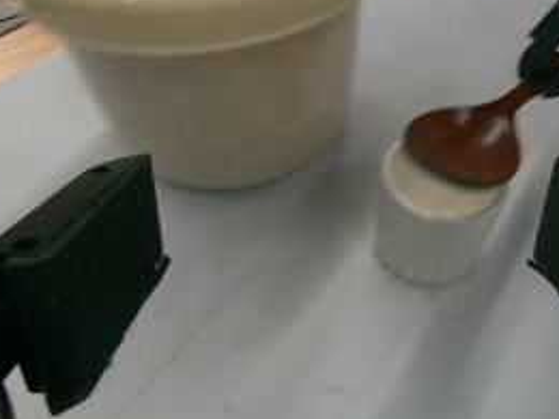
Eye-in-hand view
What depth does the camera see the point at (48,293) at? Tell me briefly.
Measured from the camera, the point at (48,293) is 6.8 cm away.

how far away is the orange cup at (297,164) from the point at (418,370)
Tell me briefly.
No orange cup in view, so I can't say.

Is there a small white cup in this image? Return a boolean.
True

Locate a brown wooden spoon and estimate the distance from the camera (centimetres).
(469,140), 22.6 cm

